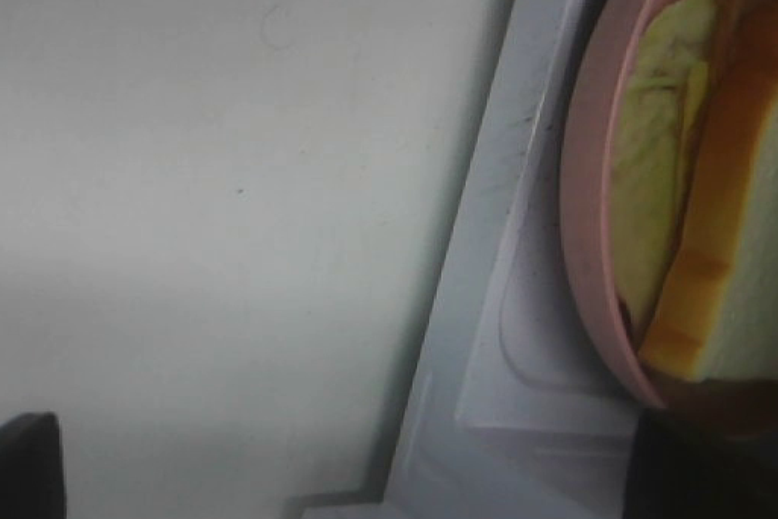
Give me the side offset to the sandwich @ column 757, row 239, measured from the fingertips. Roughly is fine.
It comes to 14 centimeters to the right.
